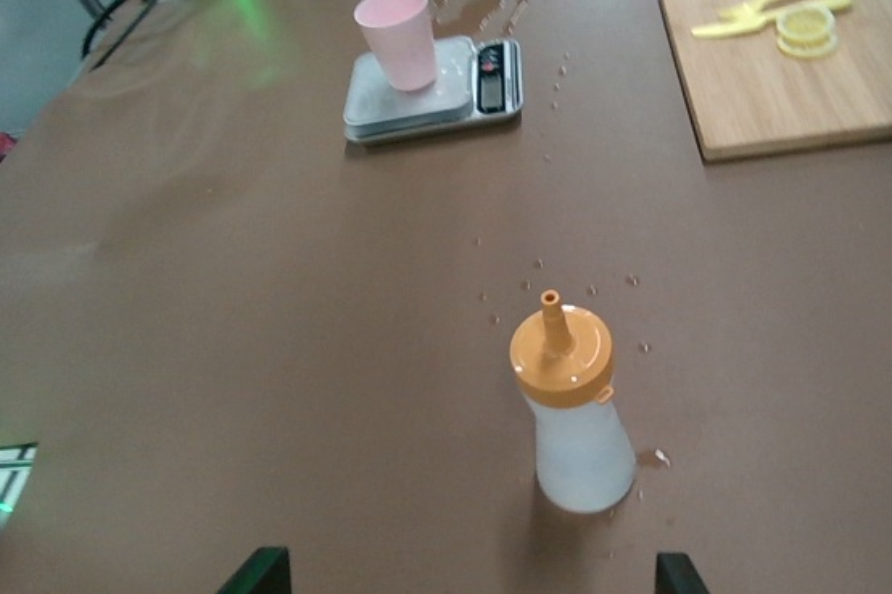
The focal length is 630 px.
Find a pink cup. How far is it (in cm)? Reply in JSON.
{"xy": [395, 21], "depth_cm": 65.0}
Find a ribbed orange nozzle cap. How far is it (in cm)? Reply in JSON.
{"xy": [559, 350], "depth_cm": 28.2}
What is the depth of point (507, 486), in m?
0.451
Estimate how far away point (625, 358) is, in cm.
49.5
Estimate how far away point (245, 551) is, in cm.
45.6
